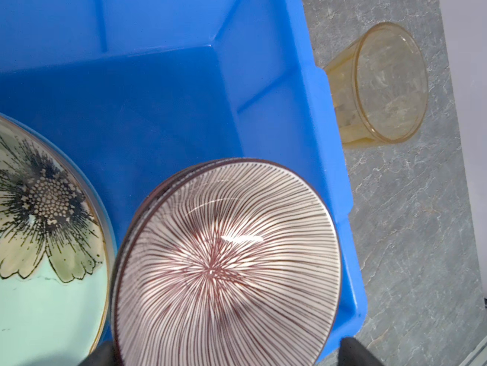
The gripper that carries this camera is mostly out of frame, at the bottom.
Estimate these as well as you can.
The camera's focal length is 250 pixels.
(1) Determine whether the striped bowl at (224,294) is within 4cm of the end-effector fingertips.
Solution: no
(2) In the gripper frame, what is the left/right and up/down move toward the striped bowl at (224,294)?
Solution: right 0.1cm / down 2.4cm
